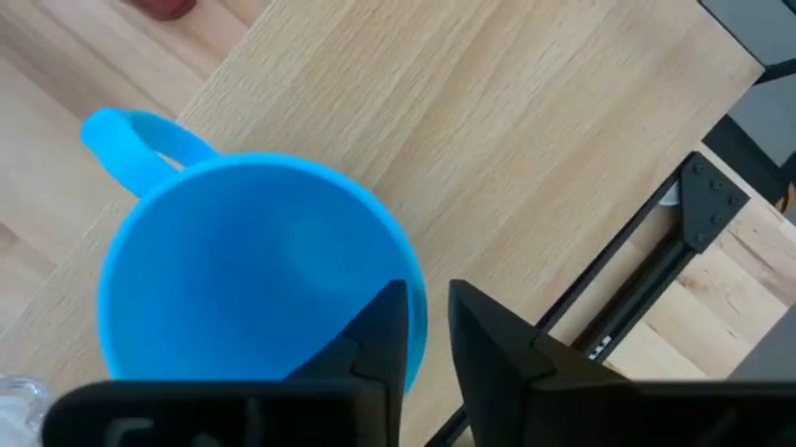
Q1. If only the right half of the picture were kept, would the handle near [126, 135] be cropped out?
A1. Yes

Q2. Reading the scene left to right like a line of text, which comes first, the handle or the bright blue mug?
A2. The handle

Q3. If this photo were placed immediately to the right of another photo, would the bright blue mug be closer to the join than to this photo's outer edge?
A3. Yes

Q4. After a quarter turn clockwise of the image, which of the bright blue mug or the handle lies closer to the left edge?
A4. The bright blue mug

